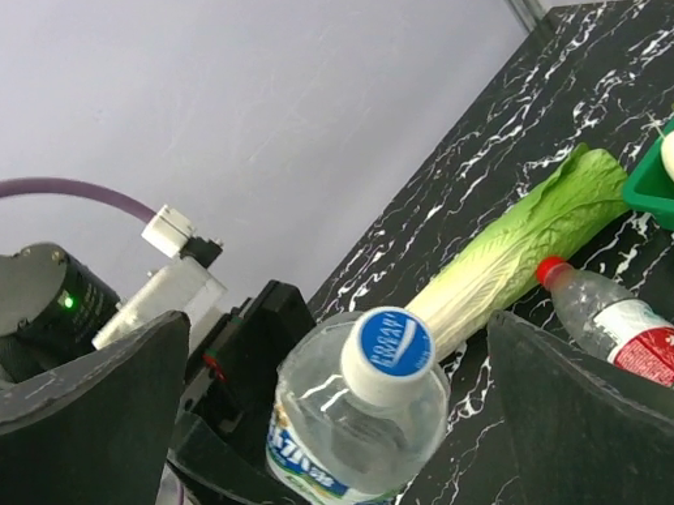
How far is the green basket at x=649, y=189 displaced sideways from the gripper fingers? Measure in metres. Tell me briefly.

0.280 meters right, more or less.

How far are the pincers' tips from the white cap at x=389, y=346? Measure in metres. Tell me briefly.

0.029 meters, roughly.

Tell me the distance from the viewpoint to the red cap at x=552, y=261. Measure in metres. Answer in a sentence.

That's 0.497 meters.

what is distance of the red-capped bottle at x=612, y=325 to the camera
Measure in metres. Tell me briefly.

About 0.401 meters from the camera.

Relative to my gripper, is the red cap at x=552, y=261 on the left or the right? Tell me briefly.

Easy: right.

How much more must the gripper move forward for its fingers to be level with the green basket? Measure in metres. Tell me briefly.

0.264 meters along the approach axis.

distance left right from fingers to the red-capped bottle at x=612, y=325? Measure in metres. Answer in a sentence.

That's 0.212 meters right.

